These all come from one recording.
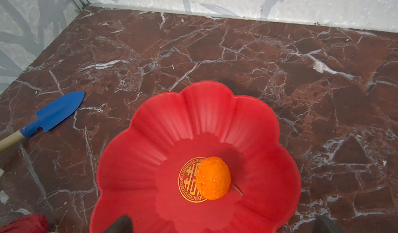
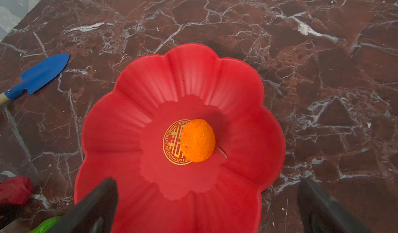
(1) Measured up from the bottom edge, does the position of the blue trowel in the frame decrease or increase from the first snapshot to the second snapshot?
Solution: increase
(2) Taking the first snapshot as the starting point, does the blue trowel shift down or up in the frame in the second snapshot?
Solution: up
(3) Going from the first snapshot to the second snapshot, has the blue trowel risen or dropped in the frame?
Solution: risen
